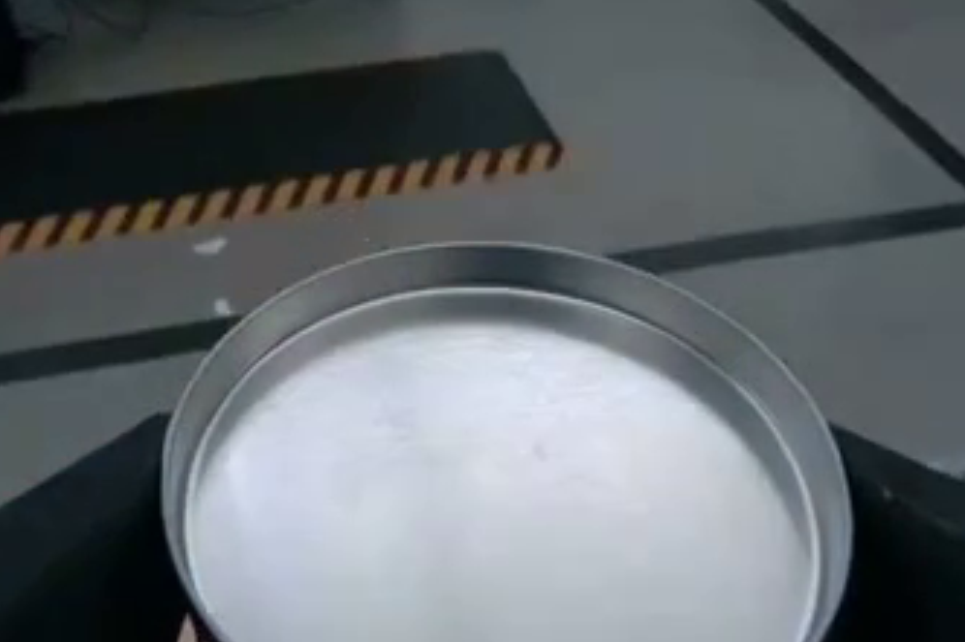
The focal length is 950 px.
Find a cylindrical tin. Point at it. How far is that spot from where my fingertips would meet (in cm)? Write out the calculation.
Where the fingertips would meet: at (510, 474), depth ≈ 11.0 cm
Cylindrical tin: at (510, 492), depth ≈ 9.5 cm
Ahead = object depth − fingertip depth = 9.5 − 11.0 = -1.5 cm
Right of the fingertips ≈ -0.1 cm
Down from the fingertips ≈ -0.1 cm
Straight-line distance = √(ahead² + right² + down²) = √((-1.5)² + (-0.1)² + (-0.1)²) = 1.5 cm
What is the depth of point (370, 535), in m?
0.09
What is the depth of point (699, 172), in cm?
181.6
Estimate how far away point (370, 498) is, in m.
0.09
